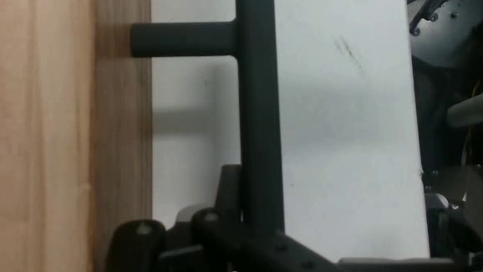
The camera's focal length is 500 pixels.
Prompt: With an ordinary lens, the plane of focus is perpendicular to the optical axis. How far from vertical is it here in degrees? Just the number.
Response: 86

